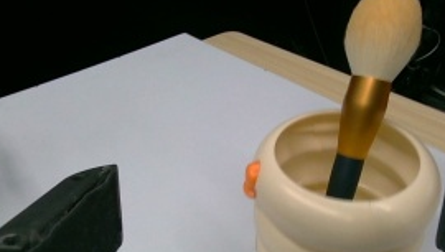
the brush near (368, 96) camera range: 7.6 inches.
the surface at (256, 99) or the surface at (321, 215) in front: The surface at (321, 215).
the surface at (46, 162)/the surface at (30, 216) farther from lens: The surface at (46, 162).
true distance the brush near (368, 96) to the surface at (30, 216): 6.8 inches.
